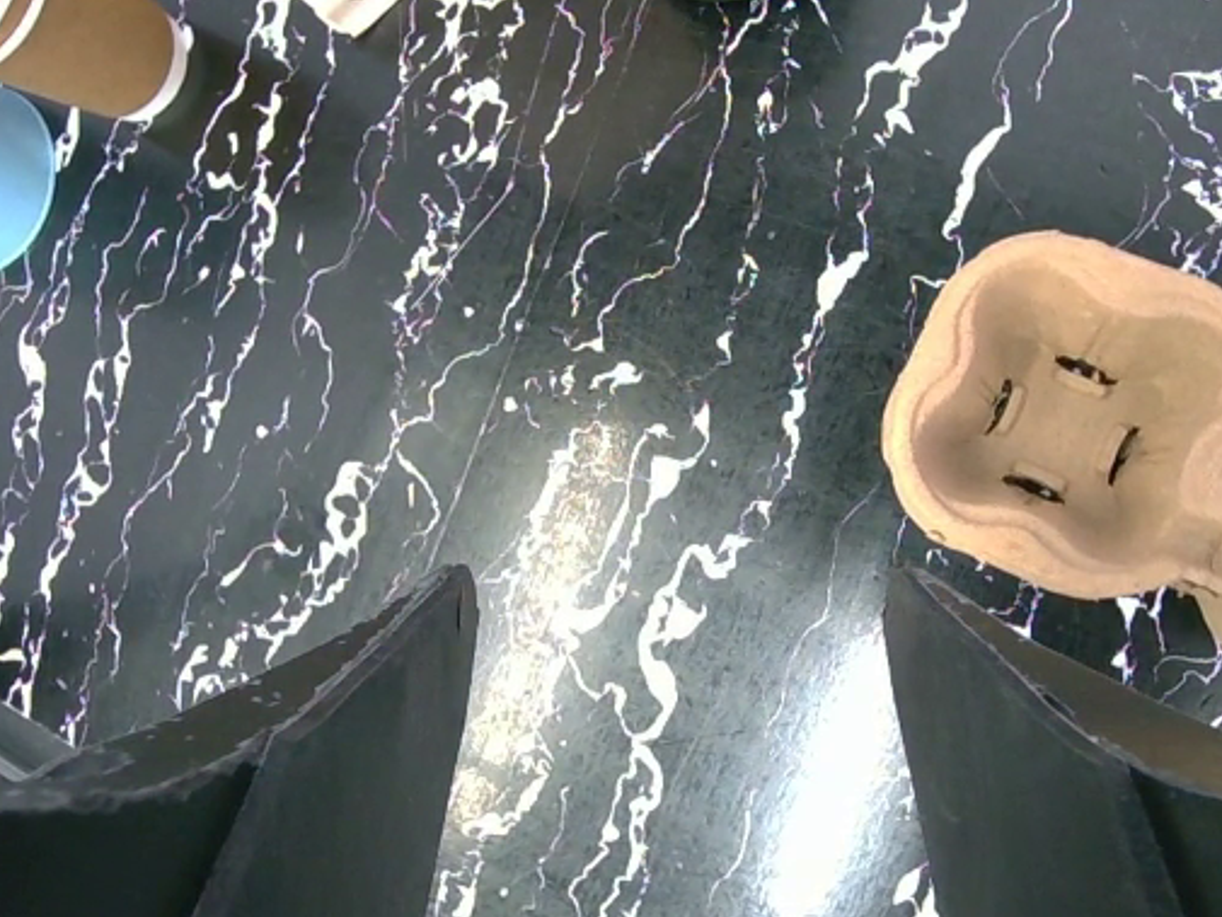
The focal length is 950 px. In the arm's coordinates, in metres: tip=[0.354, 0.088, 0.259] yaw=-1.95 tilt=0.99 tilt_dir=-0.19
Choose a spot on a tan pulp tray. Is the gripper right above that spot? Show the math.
Tan pulp tray: at (1102, 429)
Spot straight below the gripper: (848, 563)
Error right in the image ≈ 0.093 m
Error up in the image ≈ 0.047 m
Image right, in the arm's axes = (cos(yaw), sin(yaw)) = (cos(-1.95), sin(-1.95)) = (-0.370, -0.929)
Image up, in the arm's axes = (-sin(yaw), cos(yaw)) = (0.929, -0.370)
Move = error right × image right + error up × image up = 0.093 × (-0.370, -0.929) + 0.047 × (0.929, -0.370) = (0.009, -0.104) m
New position = tip + move = (0.354, 0.088) + (0.009, -0.104) = (0.363, -0.016) m
Length of the move = √(0.009² + (-0.104)²) = 0.104 m
Lined up (within 0.02 m)? 0.104 ≥ 0.02, so no
